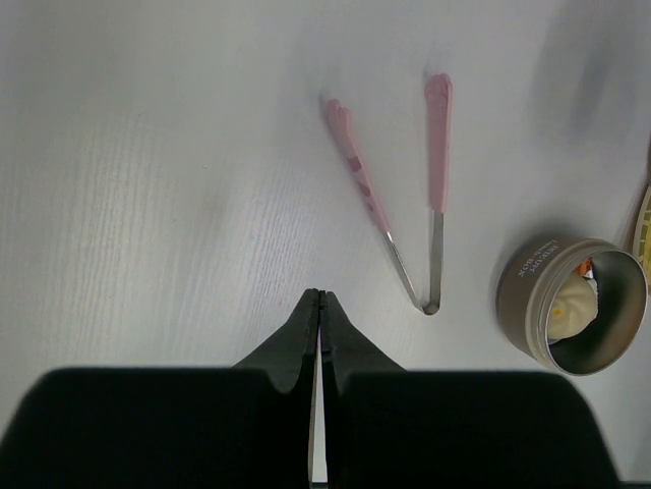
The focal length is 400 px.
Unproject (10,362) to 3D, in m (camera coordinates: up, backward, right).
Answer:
(-0.072, -0.247, -0.199)

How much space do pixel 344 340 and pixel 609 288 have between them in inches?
14.14

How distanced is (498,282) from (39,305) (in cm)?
34.7

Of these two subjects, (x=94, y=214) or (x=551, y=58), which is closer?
(x=94, y=214)

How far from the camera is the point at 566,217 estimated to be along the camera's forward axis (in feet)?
1.166

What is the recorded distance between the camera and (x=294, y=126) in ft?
0.877

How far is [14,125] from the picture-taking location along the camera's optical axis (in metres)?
0.221

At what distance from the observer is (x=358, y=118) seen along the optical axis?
27.9 centimetres

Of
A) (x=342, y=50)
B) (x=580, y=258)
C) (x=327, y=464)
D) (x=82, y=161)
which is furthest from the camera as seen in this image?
(x=580, y=258)

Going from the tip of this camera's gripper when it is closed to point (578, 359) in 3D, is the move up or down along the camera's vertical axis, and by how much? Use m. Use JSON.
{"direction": "down", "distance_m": 0.077}

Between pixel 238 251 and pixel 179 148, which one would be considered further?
pixel 238 251

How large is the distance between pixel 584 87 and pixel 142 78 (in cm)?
34.2

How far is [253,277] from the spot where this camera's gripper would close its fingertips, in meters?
0.142

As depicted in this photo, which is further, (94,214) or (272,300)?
(272,300)

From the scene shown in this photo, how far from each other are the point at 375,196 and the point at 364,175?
0.059 ft

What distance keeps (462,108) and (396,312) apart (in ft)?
0.548

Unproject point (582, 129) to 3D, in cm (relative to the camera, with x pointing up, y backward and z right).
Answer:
(10.2, -33.9, 22.1)

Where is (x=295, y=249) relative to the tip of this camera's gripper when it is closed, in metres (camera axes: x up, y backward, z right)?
(0.019, -0.137, -0.021)

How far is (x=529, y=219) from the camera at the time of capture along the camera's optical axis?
1.127 ft

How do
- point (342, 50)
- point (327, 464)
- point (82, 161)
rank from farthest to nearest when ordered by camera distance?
point (342, 50), point (82, 161), point (327, 464)

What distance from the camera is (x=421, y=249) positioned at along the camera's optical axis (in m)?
0.318

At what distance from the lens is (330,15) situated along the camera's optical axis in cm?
25.8

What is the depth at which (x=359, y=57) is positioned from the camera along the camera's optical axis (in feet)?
0.885

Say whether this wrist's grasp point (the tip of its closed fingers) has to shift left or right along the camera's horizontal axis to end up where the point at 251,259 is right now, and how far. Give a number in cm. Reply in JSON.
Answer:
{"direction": "left", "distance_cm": 5.1}

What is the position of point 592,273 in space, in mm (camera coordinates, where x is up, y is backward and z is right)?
(-24, -365, 247)

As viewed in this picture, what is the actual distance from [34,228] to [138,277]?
6.5cm

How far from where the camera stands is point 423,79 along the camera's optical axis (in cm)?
28.7
